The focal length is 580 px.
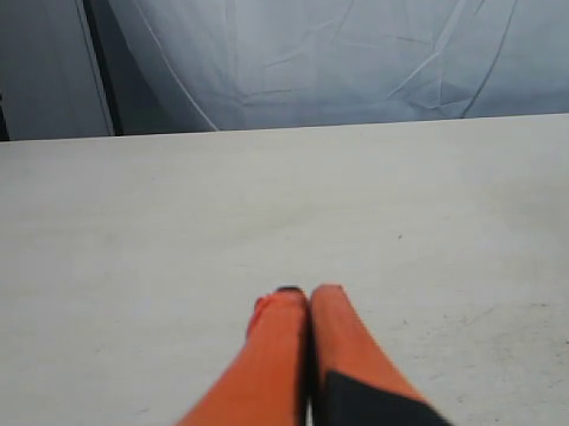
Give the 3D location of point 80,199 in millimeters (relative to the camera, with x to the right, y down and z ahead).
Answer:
(-208, -14, 606)

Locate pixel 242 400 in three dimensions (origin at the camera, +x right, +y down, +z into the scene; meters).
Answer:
(-0.005, 0.024, 0.078)

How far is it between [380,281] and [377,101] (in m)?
0.406

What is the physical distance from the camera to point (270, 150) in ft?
2.248

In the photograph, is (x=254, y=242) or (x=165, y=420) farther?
(x=254, y=242)

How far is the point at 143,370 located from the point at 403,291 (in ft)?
0.636

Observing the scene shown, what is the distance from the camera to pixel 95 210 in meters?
0.585

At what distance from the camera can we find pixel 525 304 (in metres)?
0.424

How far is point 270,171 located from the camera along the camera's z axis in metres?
0.635

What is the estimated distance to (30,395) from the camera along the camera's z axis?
385 mm

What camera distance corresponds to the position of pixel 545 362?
37.8cm

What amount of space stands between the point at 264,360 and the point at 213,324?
348 mm

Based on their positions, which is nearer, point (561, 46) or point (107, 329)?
point (107, 329)

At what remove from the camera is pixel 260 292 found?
17.86 inches

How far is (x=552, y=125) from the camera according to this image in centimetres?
69.4

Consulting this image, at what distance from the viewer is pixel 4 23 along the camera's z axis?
0.866m

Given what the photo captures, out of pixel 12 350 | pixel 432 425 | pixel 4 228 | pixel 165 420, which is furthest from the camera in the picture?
pixel 4 228

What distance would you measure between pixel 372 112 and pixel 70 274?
18.69 inches

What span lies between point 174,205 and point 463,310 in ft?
0.977

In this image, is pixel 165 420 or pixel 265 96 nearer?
pixel 165 420

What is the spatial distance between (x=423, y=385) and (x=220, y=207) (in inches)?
11.00

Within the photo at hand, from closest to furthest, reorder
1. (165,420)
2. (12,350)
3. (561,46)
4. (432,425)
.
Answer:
1. (432,425)
2. (165,420)
3. (12,350)
4. (561,46)

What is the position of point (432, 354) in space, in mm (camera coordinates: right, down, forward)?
(97, 92, 389)
